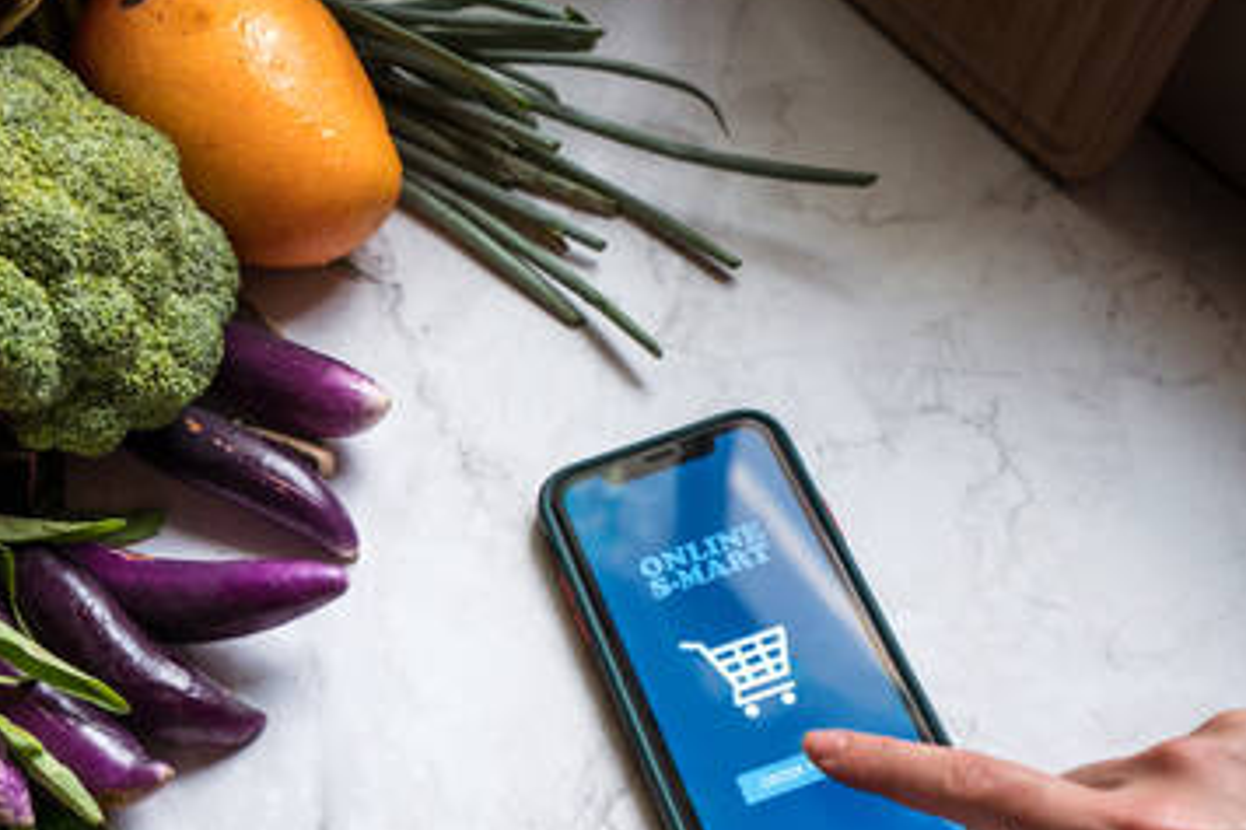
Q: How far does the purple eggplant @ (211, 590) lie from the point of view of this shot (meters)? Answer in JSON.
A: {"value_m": 0.607}
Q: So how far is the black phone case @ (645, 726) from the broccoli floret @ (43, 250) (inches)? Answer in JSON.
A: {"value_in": 8.5}
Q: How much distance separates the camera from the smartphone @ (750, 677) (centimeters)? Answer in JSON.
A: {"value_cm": 63.4}
